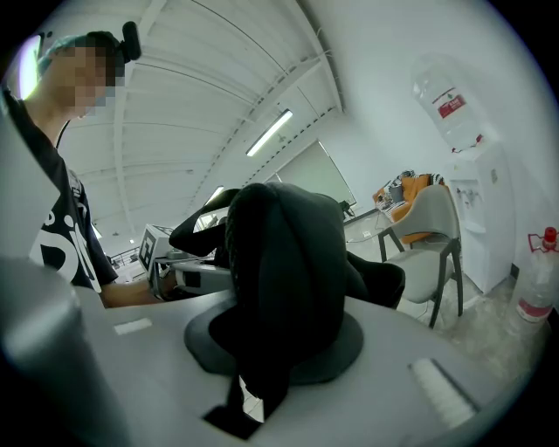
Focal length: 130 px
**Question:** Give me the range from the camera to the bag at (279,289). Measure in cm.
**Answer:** 6.6cm

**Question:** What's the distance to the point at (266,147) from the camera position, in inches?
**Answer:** 131.0in

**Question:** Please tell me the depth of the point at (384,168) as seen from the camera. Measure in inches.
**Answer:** 102.1in

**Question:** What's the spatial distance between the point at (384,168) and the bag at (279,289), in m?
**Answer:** 3.855m

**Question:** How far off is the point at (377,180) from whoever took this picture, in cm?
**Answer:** 278.2cm

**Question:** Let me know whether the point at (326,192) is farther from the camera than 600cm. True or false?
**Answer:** False

